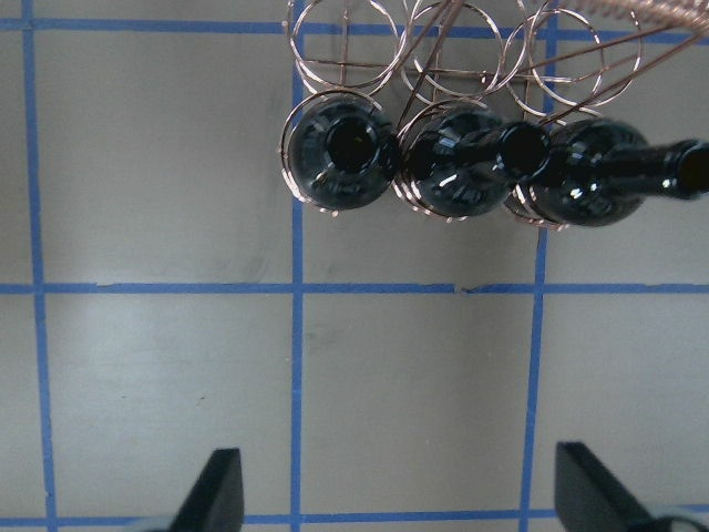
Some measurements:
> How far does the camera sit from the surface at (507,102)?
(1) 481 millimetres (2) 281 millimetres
1
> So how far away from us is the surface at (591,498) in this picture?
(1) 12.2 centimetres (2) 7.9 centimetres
1
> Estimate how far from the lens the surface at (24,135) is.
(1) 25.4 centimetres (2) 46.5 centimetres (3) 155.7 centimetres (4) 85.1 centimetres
2
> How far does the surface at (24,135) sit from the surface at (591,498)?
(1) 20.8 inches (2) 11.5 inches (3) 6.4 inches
1
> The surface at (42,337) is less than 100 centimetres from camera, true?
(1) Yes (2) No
1
